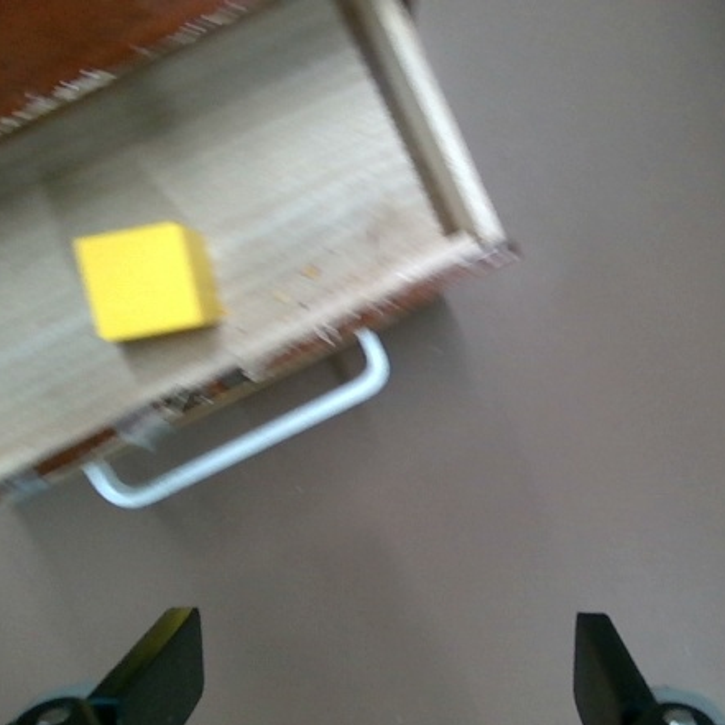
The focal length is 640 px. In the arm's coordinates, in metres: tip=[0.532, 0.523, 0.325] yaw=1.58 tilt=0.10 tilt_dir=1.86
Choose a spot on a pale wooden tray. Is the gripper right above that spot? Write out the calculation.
Pale wooden tray: pixel (268, 214)
Going straight down, the gripper lands at: (377, 436)
Offset right in the image ≈ -0.060 m
Offset up in the image ≈ 0.144 m
Image right, in the arm's axes = (cos(yaw), sin(yaw)) = (cos(1.58), sin(1.58)) = (-0.009, 1.000)
Image up, in the arm's axes = (-sin(yaw), cos(yaw)) = (-1.000, -0.009)
Move = offset right · image right + offset up · image up = -0.060 · (-0.009, 1.000) + 0.144 · (-1.000, -0.009) = (-0.143, -0.061) m
Goal = tip + move = (0.532, 0.523) + (-0.143, -0.061) = (0.389, 0.462) m
Distance to move = √((-0.143)² + (-0.061)²) = 0.155 m
Lined up (within 0.02 m)? 0.155 ≥ 0.02, so no
